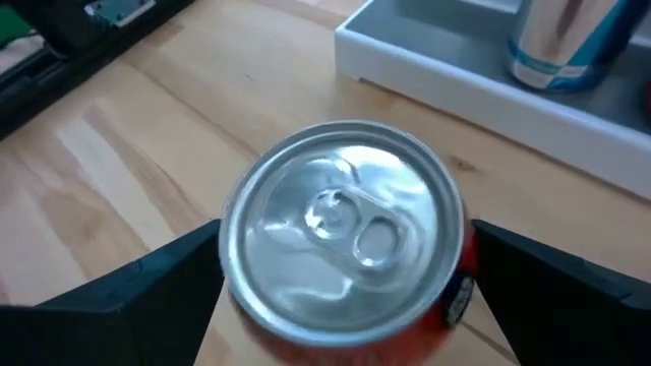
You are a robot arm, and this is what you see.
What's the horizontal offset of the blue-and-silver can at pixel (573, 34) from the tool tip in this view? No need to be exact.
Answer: 10 centimeters to the right
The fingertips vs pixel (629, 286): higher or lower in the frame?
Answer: higher
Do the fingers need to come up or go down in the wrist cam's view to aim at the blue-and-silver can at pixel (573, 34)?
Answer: up
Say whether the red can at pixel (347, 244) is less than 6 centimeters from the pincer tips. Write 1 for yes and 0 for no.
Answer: 1
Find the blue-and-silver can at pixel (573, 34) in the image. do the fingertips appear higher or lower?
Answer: lower
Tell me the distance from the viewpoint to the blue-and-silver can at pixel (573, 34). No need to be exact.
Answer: around 15 centimeters
